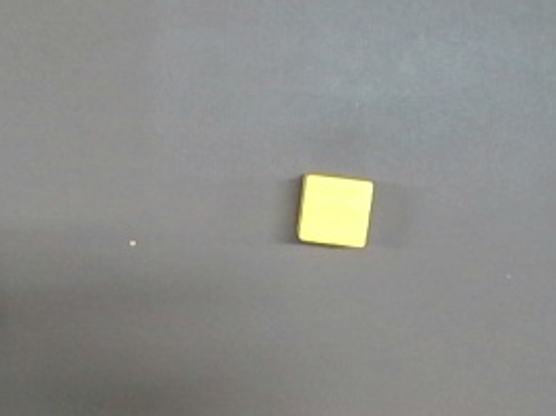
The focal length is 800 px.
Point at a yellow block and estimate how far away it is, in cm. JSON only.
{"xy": [332, 211], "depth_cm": 58.8}
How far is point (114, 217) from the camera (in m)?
0.637
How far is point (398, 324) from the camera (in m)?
0.649
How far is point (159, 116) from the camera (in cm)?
62.1
